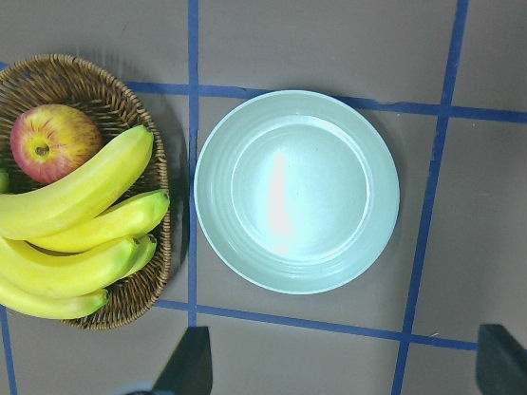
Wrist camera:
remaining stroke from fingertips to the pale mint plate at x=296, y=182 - 28.5 cm.
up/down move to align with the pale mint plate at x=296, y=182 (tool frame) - Up by 2.4 cm.
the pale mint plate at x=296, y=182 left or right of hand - Left.
